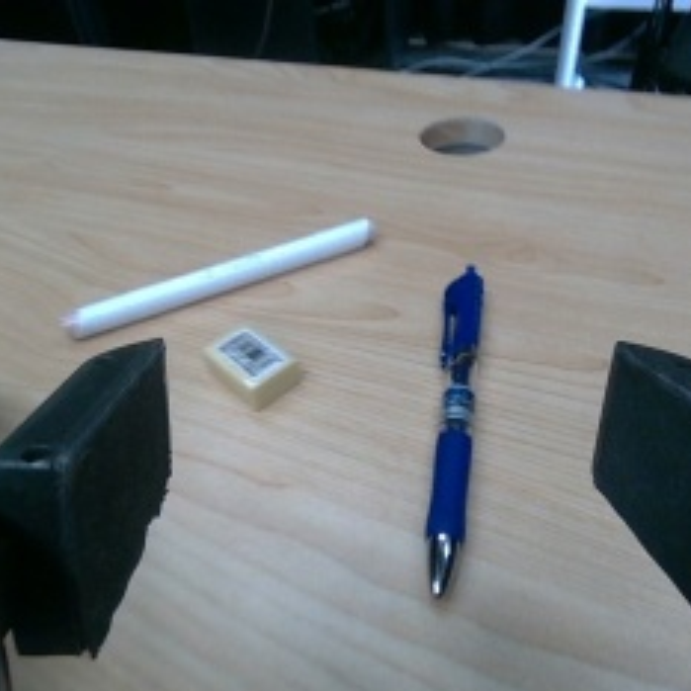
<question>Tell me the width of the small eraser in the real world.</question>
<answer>2.2 centimetres</answer>
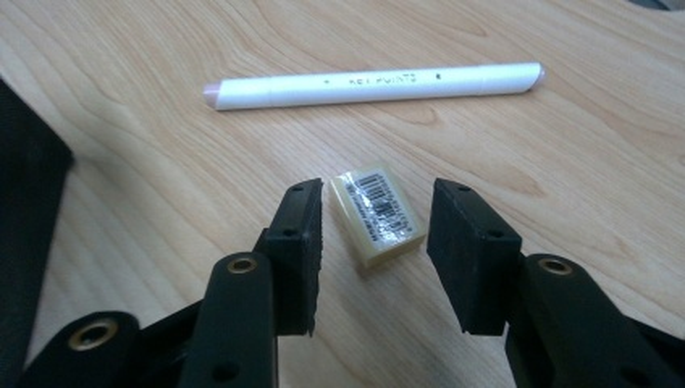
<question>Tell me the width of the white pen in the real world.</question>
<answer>1.2 centimetres</answer>
